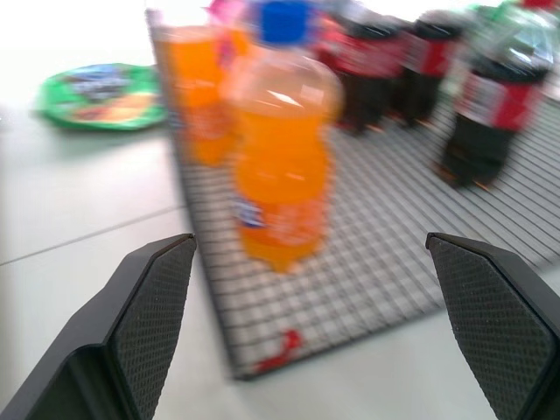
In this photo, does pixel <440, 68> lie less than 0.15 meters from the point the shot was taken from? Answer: Nope
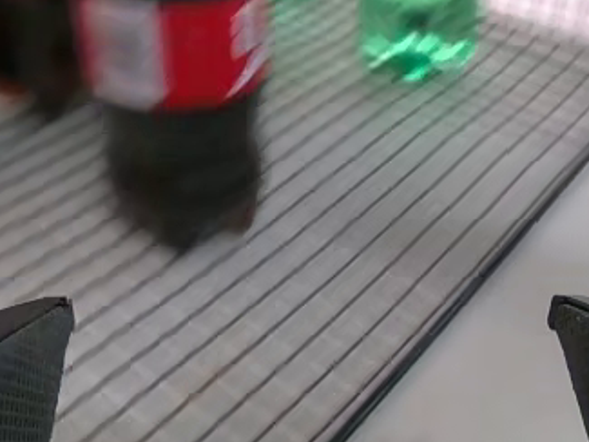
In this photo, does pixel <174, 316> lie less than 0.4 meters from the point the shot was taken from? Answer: Yep
